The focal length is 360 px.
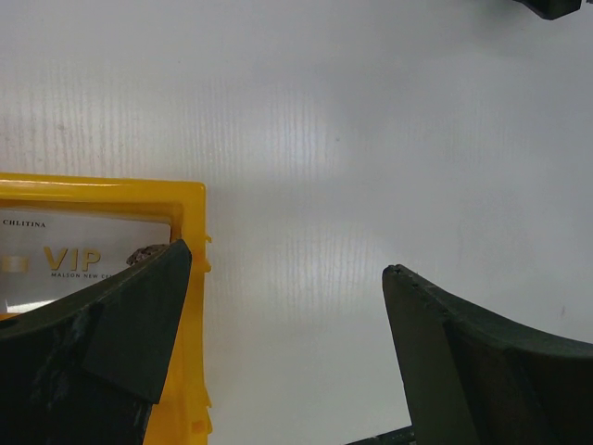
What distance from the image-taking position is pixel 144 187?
15.9cm

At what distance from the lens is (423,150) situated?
30.3 centimetres

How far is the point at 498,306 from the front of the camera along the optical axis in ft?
1.175

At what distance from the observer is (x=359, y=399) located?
0.312 m

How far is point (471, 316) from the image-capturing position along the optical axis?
88mm

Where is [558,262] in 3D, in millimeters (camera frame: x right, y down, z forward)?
(276, 38, 382)

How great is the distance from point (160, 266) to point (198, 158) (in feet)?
0.411

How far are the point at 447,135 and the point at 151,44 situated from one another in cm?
23.7

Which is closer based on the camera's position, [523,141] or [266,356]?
[266,356]

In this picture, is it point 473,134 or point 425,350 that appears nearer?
point 425,350

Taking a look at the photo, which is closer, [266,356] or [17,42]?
[17,42]

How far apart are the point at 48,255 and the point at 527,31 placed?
1.363 feet

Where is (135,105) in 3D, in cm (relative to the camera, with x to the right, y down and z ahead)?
(-10.1, -7.5, 22.2)

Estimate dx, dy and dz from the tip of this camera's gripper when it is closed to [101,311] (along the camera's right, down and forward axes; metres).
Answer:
(-0.043, 0.002, -0.060)

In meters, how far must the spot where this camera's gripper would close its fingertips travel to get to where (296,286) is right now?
0.131

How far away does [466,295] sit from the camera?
0.341 m

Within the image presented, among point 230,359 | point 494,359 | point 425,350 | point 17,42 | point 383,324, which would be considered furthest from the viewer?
point 383,324

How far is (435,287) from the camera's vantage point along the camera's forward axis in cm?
11.2

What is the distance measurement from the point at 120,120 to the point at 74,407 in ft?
0.617

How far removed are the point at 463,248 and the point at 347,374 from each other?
0.154 m

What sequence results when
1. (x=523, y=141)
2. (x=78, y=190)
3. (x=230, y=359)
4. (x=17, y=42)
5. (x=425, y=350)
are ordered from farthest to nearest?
(x=523, y=141) > (x=230, y=359) > (x=17, y=42) > (x=78, y=190) > (x=425, y=350)

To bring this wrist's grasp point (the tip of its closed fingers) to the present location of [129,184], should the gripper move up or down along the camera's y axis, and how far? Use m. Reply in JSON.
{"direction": "up", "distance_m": 0.037}

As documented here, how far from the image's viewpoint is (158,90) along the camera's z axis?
226 millimetres

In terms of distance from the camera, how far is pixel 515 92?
13.01 inches

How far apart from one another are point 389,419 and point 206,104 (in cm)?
30.7

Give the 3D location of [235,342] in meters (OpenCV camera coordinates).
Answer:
(-0.046, 0.085, 0.266)

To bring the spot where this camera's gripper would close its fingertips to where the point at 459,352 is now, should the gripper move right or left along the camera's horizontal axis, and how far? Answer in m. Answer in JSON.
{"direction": "right", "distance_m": 0.042}
